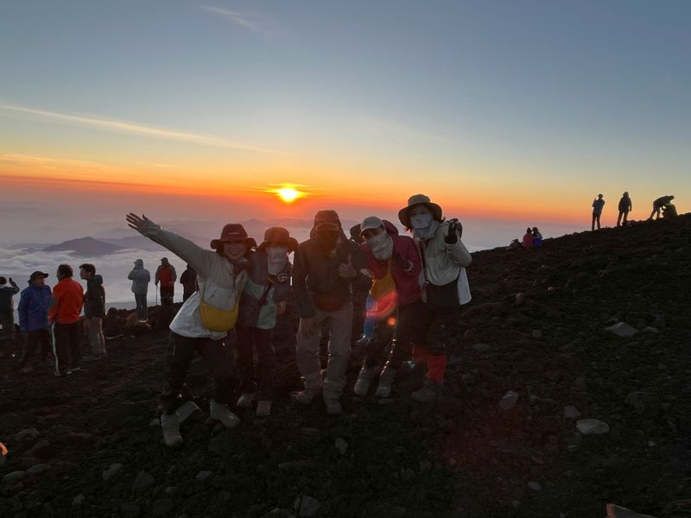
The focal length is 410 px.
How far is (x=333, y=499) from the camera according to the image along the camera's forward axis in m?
3.39

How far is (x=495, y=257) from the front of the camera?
1510 cm

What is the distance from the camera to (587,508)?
3.15 metres

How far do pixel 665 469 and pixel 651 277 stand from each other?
554 centimetres

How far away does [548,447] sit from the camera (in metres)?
3.86

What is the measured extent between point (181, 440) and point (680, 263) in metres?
9.46

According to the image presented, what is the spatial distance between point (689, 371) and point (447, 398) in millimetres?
2892

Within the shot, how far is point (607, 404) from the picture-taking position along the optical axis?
4.41 meters

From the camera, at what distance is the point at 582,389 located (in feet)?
15.4

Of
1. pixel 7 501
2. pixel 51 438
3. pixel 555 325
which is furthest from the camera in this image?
pixel 555 325

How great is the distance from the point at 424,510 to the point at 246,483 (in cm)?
154

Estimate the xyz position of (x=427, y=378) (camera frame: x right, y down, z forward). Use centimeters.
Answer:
(95, 139, 474)

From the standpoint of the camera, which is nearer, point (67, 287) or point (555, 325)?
point (555, 325)

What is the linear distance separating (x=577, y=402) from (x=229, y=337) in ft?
14.9

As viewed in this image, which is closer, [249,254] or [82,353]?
[249,254]

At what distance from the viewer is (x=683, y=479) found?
3246 millimetres

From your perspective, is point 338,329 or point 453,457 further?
point 338,329

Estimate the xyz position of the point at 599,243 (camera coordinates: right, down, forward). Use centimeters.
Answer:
(814, -51, 1307)

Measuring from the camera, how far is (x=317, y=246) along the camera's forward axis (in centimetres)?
427

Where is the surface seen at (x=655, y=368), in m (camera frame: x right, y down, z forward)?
(3.74, 1.32, 4.91)

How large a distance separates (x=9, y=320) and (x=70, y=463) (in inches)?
394

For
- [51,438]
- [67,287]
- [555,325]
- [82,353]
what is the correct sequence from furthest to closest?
1. [82,353]
2. [67,287]
3. [555,325]
4. [51,438]

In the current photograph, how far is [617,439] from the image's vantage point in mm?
3855
